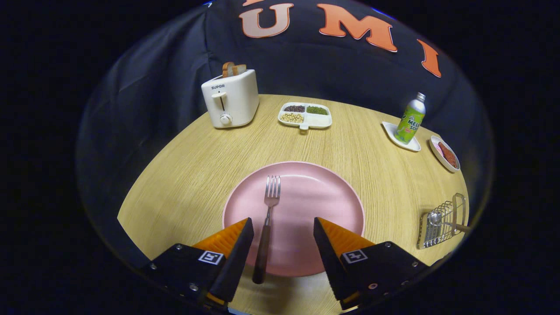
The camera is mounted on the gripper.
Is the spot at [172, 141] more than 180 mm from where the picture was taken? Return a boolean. true
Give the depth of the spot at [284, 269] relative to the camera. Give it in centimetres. approx. 13.7 cm
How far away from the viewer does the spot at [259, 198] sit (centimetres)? approx. 22.2 cm
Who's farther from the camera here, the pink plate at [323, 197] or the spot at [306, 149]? the spot at [306, 149]
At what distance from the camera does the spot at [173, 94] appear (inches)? approx. 20.8 in
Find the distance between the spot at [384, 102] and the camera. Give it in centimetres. approx. 50.7 cm
